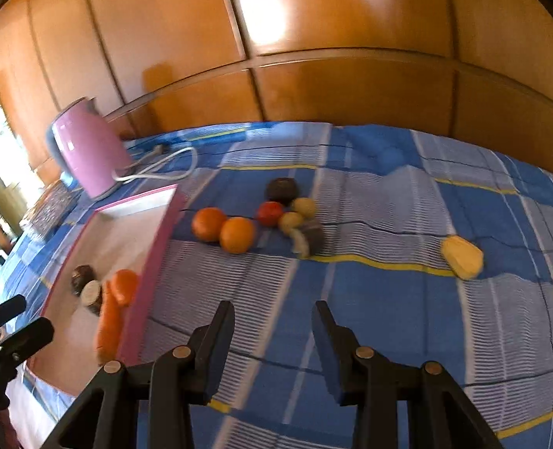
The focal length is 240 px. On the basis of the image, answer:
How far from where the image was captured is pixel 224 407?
0.440 feet

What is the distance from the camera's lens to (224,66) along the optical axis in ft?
1.33

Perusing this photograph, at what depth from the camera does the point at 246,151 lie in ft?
1.34

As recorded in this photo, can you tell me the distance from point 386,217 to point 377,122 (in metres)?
0.26

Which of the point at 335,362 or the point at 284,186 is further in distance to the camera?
the point at 284,186

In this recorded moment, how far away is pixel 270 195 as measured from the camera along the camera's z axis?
0.957 ft

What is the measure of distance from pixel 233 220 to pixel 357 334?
0.16 m

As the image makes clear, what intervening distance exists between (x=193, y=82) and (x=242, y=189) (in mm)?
315

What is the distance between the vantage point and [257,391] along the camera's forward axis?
142 mm

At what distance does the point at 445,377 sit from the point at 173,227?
1.034 ft

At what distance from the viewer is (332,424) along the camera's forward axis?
11.5 centimetres

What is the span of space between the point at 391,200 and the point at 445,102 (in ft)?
0.93

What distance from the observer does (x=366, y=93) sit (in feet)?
1.23

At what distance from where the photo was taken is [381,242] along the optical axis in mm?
224

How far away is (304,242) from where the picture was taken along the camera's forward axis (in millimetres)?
217

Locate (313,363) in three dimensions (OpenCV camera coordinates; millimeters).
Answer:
(28, 102, 152)

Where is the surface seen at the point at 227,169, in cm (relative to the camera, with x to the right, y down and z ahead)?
(-8.2, -9.2, 38.7)

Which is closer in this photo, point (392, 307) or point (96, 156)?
point (392, 307)

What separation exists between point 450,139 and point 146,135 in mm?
722

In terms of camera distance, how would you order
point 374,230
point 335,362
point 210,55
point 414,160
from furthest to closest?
1. point 210,55
2. point 414,160
3. point 374,230
4. point 335,362

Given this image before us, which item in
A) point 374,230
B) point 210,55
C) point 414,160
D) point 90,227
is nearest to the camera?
point 374,230

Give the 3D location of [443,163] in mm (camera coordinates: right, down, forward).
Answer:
(258, -99, 294)

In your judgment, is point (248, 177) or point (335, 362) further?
point (248, 177)
